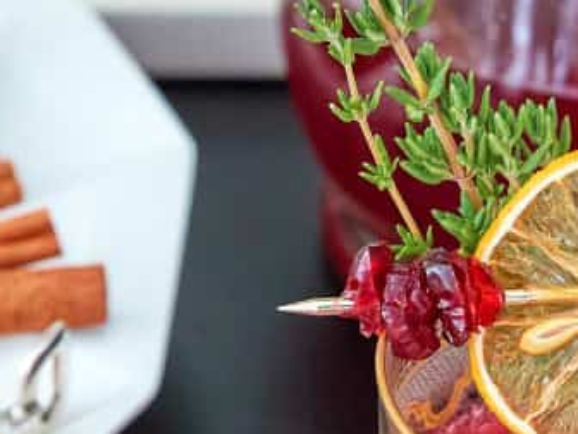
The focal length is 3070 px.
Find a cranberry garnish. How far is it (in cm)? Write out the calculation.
Location: (420, 298)
Opposite edges: (344, 291), (501, 305)
Apparent size = sqrt((501 - 344)^2 + (305 - 291)^2) = 158 px
Physical size ≈ 2.5 cm
Depth = focal length * physical size / apparent size = 3070 * 2.5 / 158 = 48.6 cm
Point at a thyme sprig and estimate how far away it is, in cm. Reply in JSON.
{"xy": [424, 76], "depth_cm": 49.7}
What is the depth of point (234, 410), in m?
0.695
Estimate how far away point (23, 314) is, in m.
0.673
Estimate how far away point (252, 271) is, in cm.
74.4
